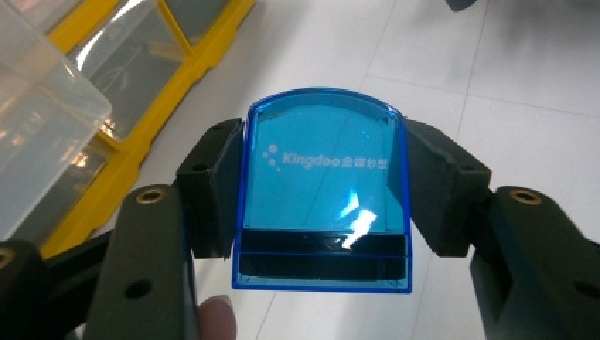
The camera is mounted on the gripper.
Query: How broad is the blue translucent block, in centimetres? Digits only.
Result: 5.2
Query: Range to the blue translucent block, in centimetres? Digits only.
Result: 9.2
